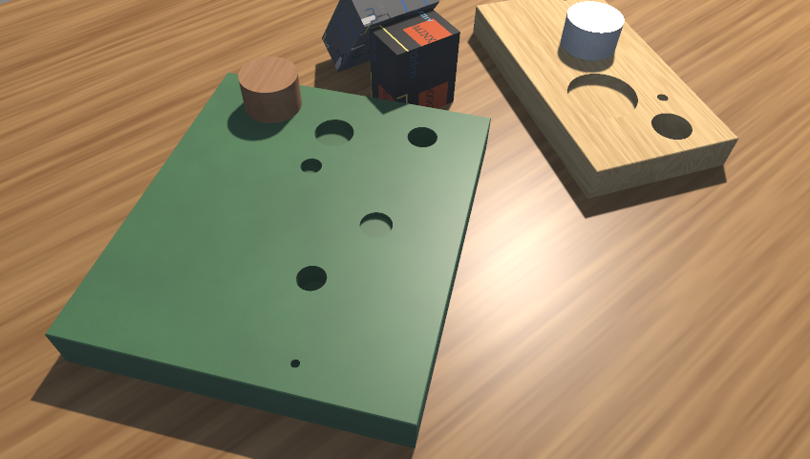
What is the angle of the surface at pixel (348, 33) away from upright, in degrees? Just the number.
0
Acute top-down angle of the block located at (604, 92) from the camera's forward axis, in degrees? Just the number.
20
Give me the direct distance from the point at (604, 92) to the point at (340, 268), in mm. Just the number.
239
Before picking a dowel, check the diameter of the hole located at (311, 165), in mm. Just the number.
13
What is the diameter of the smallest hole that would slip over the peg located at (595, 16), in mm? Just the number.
41
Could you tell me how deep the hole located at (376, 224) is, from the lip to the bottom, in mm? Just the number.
3
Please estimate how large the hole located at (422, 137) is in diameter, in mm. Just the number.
19
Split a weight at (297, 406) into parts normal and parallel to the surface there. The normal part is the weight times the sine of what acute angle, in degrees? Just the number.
0
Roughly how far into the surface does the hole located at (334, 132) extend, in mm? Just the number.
8
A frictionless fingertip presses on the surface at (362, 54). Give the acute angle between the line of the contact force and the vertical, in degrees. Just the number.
55
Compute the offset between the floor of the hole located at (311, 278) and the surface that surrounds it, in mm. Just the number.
15
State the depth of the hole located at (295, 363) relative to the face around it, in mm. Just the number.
4
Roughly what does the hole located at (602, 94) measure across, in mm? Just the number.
48
